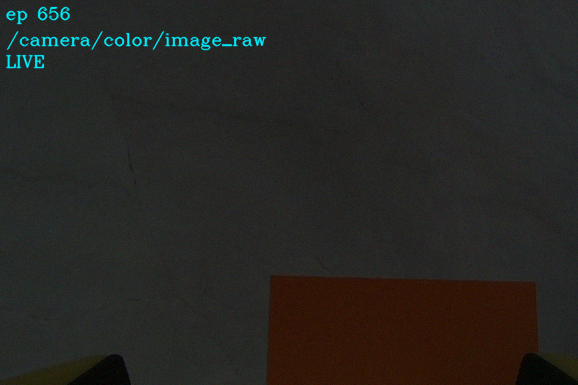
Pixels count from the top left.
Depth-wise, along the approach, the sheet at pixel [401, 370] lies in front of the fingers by 10.8 cm.
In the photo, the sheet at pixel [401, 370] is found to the right of the gripper.
